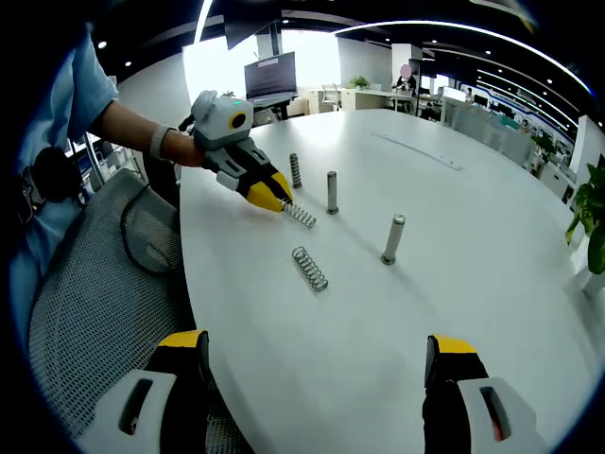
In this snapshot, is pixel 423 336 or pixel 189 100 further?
pixel 189 100

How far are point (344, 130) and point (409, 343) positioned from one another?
64.3 cm

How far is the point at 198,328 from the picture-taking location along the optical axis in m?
0.17

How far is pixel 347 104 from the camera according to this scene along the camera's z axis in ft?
10.46

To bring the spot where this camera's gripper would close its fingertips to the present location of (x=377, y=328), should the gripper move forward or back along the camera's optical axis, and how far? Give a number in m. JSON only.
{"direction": "forward", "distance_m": 0.033}

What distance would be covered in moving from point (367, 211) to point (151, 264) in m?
0.31

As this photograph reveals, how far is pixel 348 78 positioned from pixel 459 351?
539.0 centimetres

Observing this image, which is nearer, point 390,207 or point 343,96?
point 390,207

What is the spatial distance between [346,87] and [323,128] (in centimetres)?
456.1

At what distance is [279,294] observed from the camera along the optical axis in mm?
191

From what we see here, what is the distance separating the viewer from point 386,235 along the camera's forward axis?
0.776 ft

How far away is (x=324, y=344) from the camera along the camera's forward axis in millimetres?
153

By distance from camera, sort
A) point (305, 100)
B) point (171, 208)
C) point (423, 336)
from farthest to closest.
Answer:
point (305, 100)
point (171, 208)
point (423, 336)

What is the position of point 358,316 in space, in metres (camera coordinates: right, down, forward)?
(0.042, 0.067, 0.169)

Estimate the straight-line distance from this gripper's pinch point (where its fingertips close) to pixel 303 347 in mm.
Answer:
40

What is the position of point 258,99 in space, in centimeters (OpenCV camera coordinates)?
(-29.7, -78.6, 88.3)

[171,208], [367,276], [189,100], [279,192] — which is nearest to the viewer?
[367,276]

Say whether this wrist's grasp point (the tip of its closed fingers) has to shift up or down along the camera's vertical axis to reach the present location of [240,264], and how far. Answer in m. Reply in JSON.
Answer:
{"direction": "up", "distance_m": 0.035}

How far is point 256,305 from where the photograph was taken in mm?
184

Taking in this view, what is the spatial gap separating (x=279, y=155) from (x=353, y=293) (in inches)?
15.33

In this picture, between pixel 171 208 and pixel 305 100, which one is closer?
pixel 171 208

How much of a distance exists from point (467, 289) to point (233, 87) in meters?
4.58

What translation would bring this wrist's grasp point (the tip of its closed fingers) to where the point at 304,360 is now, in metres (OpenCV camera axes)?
(-0.010, 0.036, 0.019)

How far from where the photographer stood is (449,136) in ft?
2.00

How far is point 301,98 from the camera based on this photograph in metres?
3.75

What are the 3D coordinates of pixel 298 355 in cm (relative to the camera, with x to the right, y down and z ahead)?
(-1.1, 9.5, 14.8)

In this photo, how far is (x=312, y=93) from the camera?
3.55 meters
